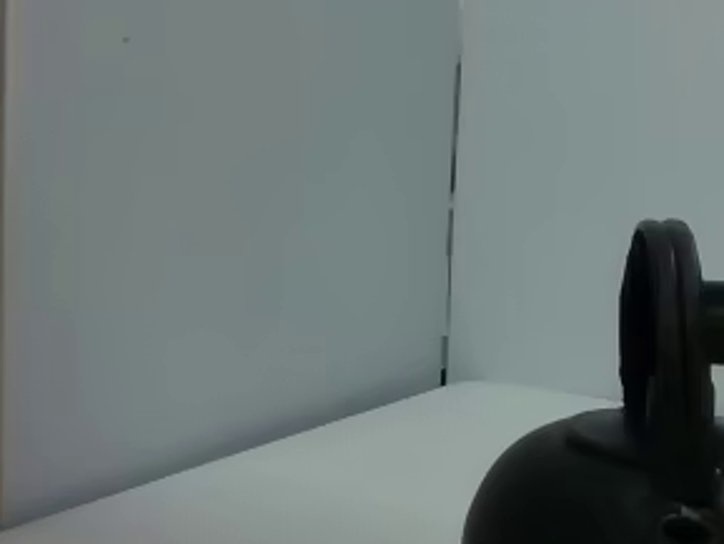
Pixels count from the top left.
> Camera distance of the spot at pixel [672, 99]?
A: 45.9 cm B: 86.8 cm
B: 86.8 cm
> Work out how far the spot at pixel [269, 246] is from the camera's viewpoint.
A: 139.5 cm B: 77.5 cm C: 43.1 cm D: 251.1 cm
B: 77.5 cm
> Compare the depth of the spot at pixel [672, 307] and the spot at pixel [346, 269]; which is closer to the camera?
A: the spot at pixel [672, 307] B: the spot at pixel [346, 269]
A: the spot at pixel [672, 307]
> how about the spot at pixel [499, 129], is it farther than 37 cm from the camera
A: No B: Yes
B: Yes
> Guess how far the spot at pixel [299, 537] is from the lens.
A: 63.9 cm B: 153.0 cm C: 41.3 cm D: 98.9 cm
A: 63.9 cm
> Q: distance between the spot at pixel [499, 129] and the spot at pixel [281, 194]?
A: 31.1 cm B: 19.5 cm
B: 19.5 cm
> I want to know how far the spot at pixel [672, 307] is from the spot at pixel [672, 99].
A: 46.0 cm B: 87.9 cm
A: 46.0 cm
